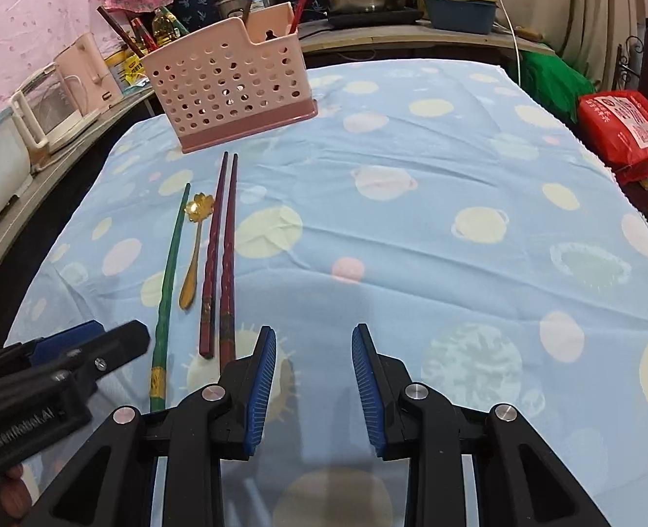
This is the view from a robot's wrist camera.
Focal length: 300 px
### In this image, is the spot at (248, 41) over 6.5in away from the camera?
Yes.

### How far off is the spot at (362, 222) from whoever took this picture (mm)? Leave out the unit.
199

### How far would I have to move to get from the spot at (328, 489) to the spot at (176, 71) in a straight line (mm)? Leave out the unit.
391

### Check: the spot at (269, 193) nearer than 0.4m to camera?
Yes.

